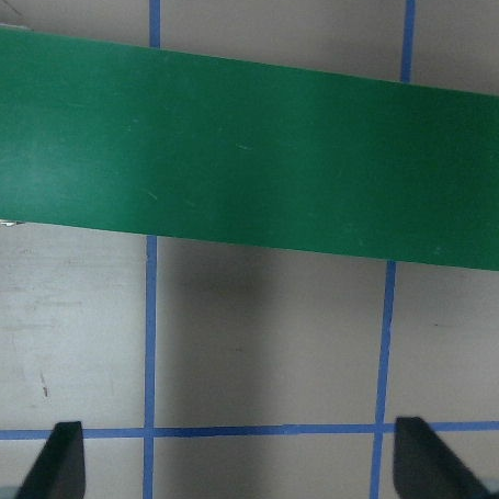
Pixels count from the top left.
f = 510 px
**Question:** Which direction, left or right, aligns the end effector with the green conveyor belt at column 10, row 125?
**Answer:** Left!

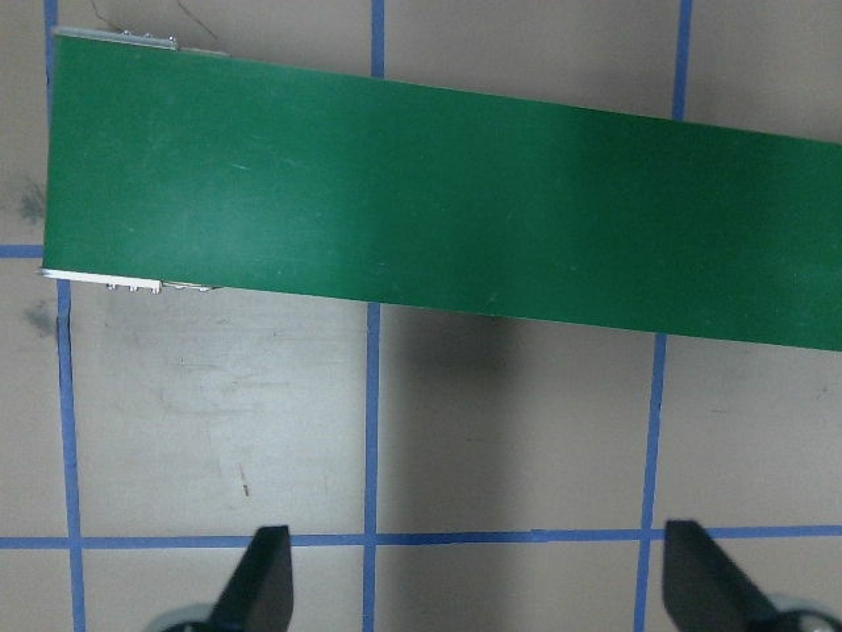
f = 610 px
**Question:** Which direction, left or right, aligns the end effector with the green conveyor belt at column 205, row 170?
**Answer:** Left!

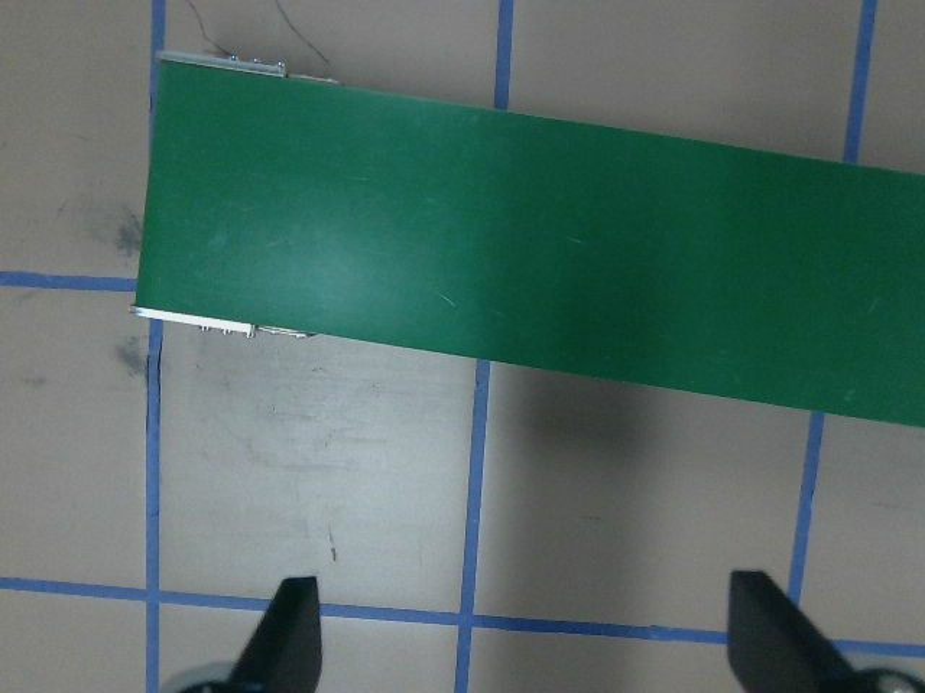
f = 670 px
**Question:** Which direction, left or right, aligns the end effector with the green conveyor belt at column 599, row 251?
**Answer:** Right!

